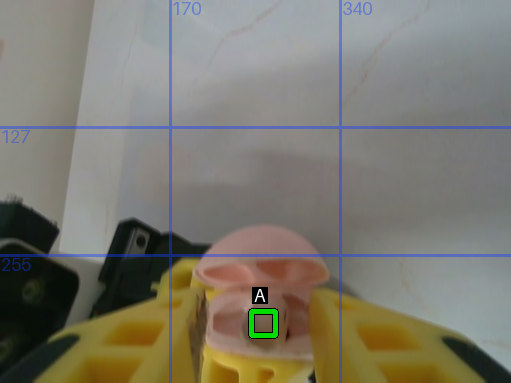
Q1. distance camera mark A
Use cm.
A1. 9 centimetres

